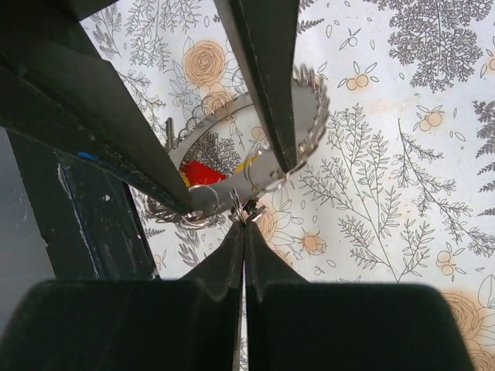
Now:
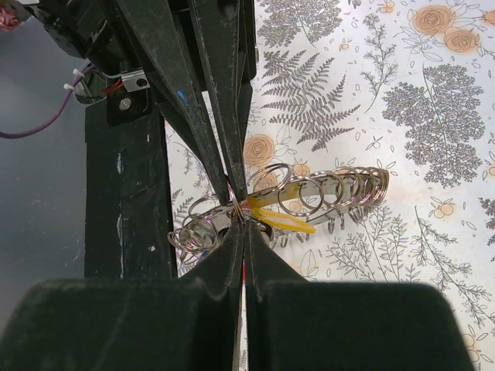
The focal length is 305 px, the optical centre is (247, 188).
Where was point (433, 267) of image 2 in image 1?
[415, 187]
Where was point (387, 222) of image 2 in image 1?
[365, 141]
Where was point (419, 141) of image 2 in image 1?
[407, 31]
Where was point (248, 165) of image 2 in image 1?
[196, 85]
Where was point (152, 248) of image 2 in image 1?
[107, 197]
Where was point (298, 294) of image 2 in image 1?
on the gripper
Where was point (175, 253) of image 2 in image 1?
[133, 201]
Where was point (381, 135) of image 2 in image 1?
[359, 27]
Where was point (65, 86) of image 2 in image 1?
out of view
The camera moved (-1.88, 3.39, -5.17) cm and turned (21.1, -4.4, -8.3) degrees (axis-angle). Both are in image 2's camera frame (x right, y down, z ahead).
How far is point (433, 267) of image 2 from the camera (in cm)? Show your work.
Match in image 1: (415, 187)
Lens distortion: small
Corrected for the turn = (415, 187) rotated by (-21.1, 4.4, 8.3) degrees = (453, 338)
Parallax in y = 338 - 267 = 71 px
Pixels from centre = 338 - 188 = 150 px
Depth = (focal length * move down - pixels from centre * move ahead) / parallax = (305 * 3.39 - 150 * (-5.17)) / 71 = (1033.95 - (-775.5)) / 71 = 1809.45 / 71 = 25.5 cm
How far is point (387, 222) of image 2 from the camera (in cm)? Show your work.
Match in image 1: (365, 141)
Lens distortion: small
Corrected for the turn = (365, 141) rotated by (-21.1, 4.4, 8.3) degrees = (393, 275)
Parallax in y = 275 - 222 = 53 px
Pixels from centre = 275 - 188 = 87 px
Depth = (focal length * move down - pixels from centre * move ahead) / parallax = (305 * 3.39 - 87 * (-5.17)) / 53 = (1033.95 - (-449.79)) / 53 = 1483.74 / 53 = 28.0 cm
